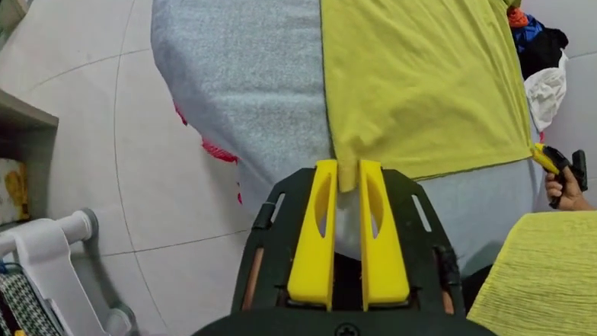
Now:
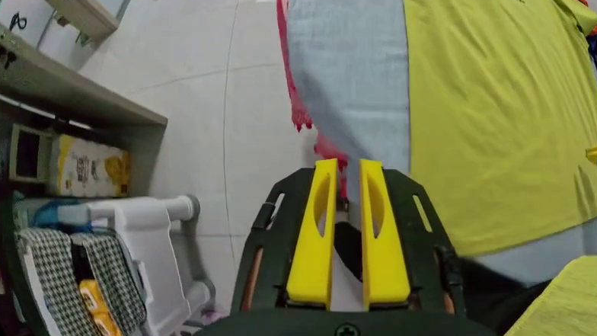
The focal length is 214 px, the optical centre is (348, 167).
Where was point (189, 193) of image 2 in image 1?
[85, 207]
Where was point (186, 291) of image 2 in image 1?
[104, 323]
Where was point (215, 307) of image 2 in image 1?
[140, 333]
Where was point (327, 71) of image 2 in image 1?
[199, 37]
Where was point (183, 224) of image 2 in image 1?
[85, 244]
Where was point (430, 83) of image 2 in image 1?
[344, 57]
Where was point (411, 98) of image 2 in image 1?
[318, 76]
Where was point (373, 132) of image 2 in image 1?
[261, 126]
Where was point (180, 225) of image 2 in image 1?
[82, 247]
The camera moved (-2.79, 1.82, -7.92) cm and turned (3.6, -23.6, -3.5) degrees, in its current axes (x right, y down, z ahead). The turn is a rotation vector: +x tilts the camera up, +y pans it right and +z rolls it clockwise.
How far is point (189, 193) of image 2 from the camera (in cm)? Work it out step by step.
Match in image 1: (85, 207)
Lens distortion: too large to triangulate
Depth by eye ≈ 105.7 cm
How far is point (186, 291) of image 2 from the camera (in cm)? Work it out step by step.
Match in image 1: (104, 323)
Lens distortion: too large to triangulate
Depth by eye ≈ 86.7 cm
